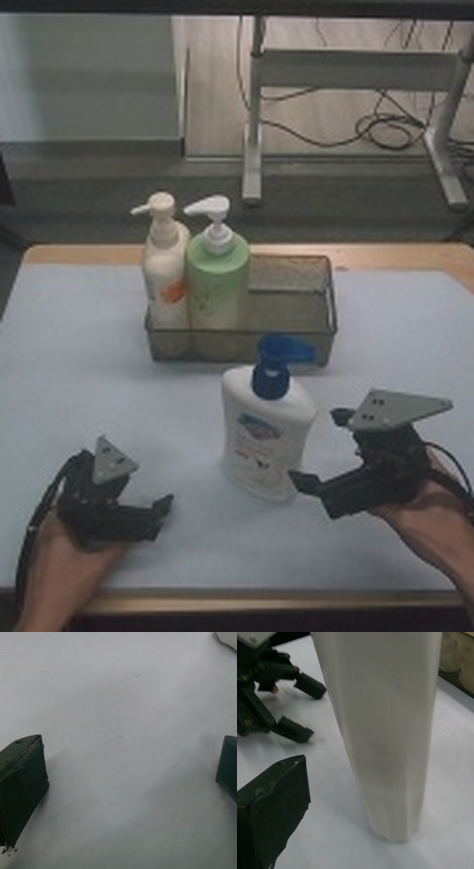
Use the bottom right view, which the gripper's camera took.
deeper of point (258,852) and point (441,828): Point (441,828).
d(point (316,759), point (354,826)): 3.7 inches.
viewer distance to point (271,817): 2.7 inches.
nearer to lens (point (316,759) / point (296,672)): Point (316,759).
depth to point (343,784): 9.1 inches.
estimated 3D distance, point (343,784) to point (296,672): 6.7 inches.
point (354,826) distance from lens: 7.9 inches.
